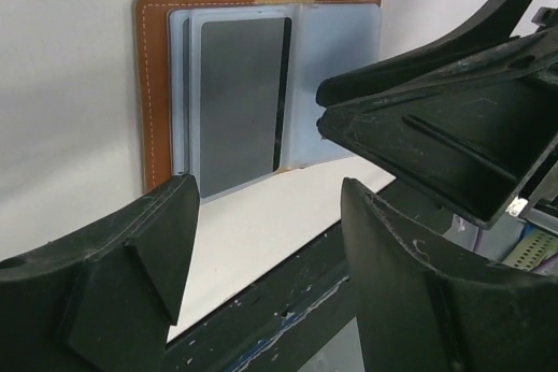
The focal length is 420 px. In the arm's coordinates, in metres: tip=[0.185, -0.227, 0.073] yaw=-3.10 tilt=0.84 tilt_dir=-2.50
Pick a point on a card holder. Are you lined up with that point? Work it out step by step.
Card holder: pixel (233, 67)
Spot straight below the gripper: (176, 125)
Error right in the picture ≈ 0.032 m
Error up in the picture ≈ 0.022 m
Picture right, in the arm's axes = (cos(yaw), sin(yaw)) = (cos(-3.10), sin(-3.10)) = (-0.999, -0.042)
Picture up, in the arm's axes = (-sin(yaw), cos(yaw)) = (0.042, -0.999)
Move = error right * picture right + error up * picture up = 0.032 * (-0.999, -0.042) + 0.022 * (0.042, -0.999) = (-0.031, -0.023) m
Goal = tip + move = (0.185, -0.227) + (-0.031, -0.023) = (0.154, -0.250) m
Length of the move = sqrt((-0.031)^2 + (-0.023)^2) = 0.039 m
Lined up (within 0.02 m)? 0.039 >= 0.02, so no
